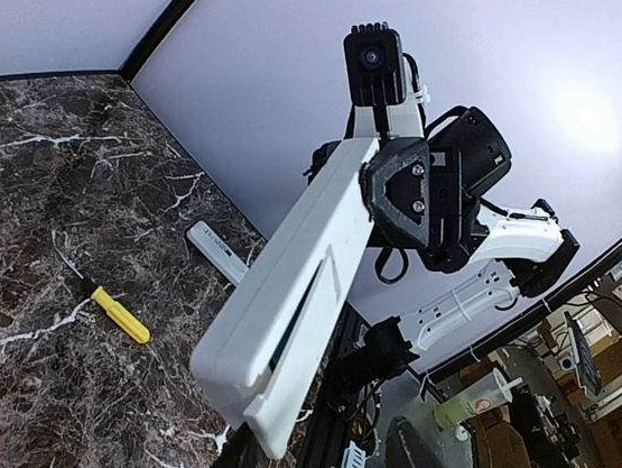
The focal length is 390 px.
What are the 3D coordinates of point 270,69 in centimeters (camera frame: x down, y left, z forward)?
(-32.6, 8.1, 71.3)

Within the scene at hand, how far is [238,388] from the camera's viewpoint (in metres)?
0.086

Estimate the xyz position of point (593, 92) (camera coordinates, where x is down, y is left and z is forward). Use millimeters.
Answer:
(-275, -549, 573)

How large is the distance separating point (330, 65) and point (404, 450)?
714 mm

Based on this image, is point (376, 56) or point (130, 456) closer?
point (376, 56)

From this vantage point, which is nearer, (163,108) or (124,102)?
(124,102)

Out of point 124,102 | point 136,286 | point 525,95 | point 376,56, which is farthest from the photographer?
point 124,102

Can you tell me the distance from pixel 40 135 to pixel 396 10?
635 millimetres

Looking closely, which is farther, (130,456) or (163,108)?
(163,108)

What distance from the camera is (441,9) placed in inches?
23.67

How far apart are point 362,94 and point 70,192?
1.348ft

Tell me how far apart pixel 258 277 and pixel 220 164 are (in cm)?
73.1

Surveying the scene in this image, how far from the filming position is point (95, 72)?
632mm

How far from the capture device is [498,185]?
68.6 cm

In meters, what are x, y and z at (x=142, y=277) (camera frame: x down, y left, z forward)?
(0.057, 0.217, 0.464)

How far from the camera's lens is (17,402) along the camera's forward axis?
249 millimetres

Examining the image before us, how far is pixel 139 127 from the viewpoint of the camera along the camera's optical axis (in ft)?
2.145

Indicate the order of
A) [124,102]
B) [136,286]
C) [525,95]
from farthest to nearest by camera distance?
[124,102], [525,95], [136,286]

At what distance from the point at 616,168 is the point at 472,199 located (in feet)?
1.852

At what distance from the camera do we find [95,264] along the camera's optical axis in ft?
1.361

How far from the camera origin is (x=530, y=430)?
2719 mm

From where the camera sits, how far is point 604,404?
3582 mm

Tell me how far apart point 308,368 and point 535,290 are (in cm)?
50.4
